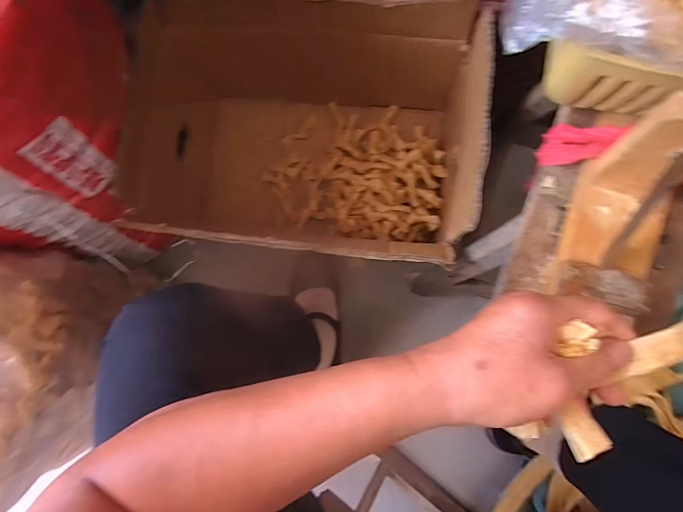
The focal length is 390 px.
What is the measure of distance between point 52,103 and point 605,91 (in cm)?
47.0

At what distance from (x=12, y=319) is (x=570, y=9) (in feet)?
1.794

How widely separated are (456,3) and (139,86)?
0.410 metres

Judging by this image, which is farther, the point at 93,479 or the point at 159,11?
the point at 159,11

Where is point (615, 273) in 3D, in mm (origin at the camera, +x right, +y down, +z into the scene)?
(198, 12, 289)

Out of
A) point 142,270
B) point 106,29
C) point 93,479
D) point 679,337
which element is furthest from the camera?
point 142,270

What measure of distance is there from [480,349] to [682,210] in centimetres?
23.7

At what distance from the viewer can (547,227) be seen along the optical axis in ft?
1.084

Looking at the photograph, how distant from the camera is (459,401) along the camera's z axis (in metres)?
0.206

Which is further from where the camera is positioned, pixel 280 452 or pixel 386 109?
pixel 386 109

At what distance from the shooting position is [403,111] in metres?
0.692

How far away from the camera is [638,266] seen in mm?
298

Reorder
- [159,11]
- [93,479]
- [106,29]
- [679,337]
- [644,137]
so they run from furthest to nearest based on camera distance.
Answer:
[159,11] > [106,29] > [644,137] > [679,337] > [93,479]

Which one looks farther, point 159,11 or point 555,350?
point 159,11

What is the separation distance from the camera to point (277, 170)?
70.3 cm

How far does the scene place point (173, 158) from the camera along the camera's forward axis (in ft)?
2.066

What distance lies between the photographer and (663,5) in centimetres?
23.5

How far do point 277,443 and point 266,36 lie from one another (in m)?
0.607

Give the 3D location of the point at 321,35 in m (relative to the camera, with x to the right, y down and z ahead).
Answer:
(-0.032, -0.339, 0.598)

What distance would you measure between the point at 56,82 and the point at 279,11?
338 mm

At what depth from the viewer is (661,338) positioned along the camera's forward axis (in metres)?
0.221

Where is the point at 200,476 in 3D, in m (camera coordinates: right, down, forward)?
(-0.074, 0.115, 0.202)

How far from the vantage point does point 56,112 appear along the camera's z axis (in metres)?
0.372
